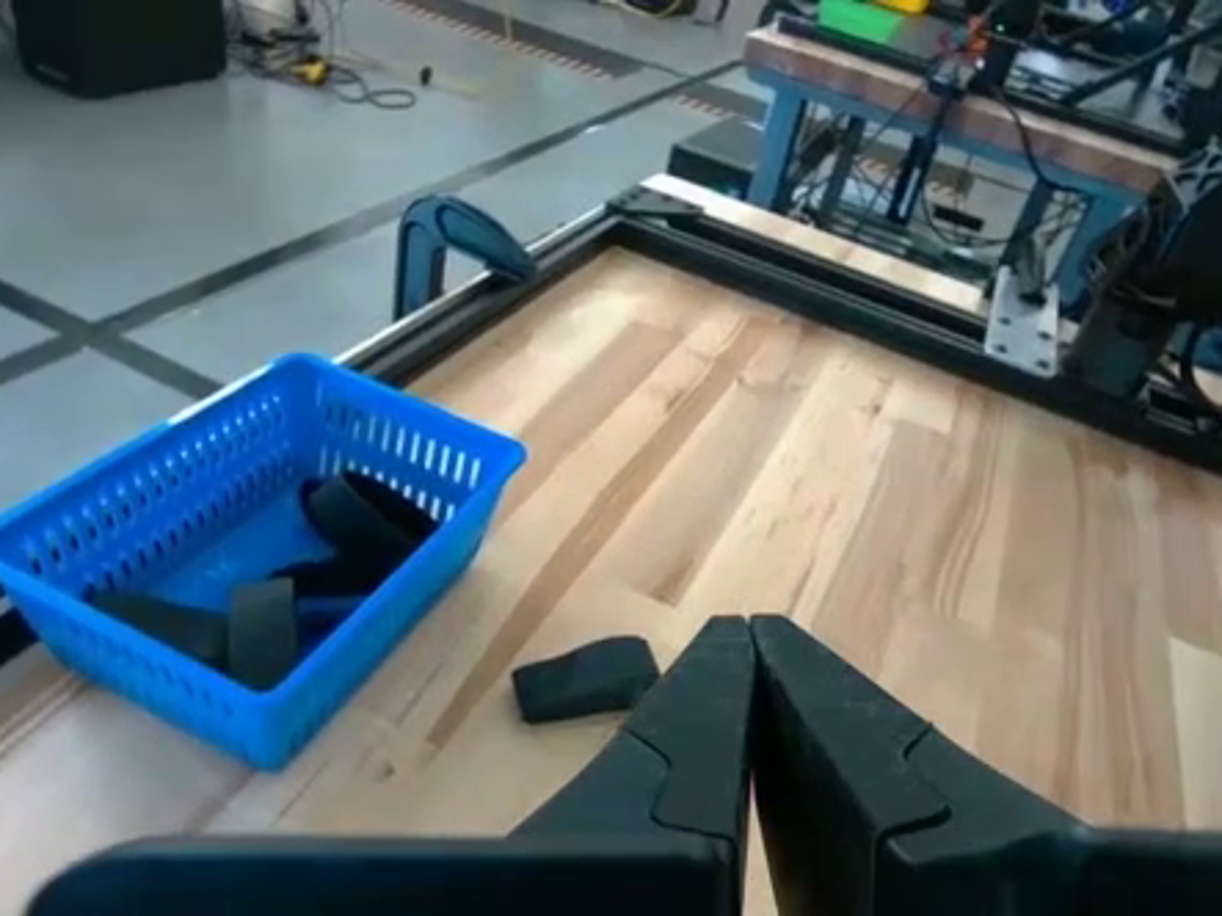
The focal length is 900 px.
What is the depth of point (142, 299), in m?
2.06
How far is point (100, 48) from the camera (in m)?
2.83
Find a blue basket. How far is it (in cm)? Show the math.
Position in the image: (175, 522)
Endpoints: (101, 680), (374, 381)
Apparent span = √((374 - 101)² + (680 - 381)²) = 405 px
Physical span ≈ 14.9 cm
Distance = focal length · physical span / apparent span = 900 · 14.9 / 405 = 33.1 cm
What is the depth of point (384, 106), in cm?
343.7
